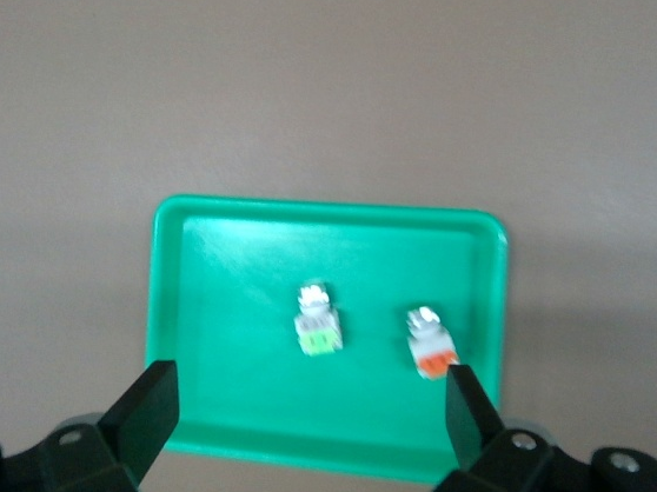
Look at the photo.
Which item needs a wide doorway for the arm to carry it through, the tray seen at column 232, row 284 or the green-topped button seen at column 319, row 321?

The tray

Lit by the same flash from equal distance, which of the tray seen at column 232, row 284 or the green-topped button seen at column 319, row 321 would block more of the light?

The tray

